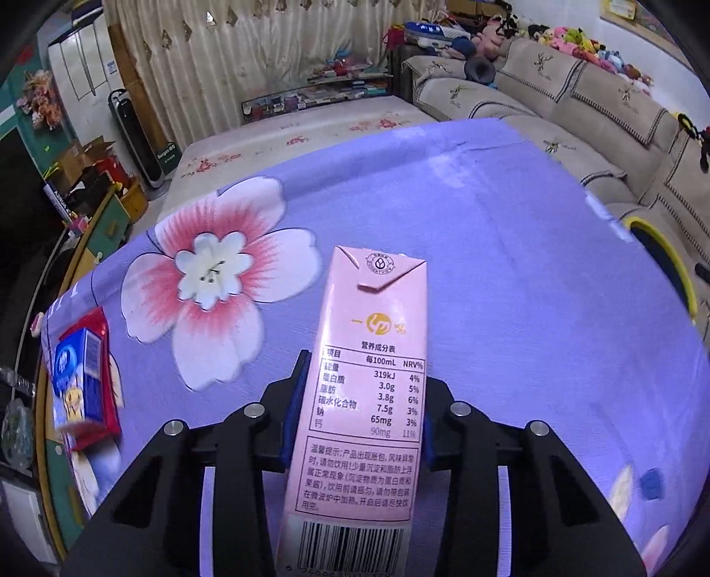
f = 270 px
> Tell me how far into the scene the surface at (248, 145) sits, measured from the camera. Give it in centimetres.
around 148.3 centimetres
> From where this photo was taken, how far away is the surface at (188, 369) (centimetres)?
around 14.2 centimetres
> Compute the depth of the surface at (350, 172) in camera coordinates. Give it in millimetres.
around 220 millimetres
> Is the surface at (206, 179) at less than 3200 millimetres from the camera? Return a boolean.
true
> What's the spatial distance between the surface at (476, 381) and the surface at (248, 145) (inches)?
around 72.1 inches
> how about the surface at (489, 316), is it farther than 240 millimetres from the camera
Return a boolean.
false
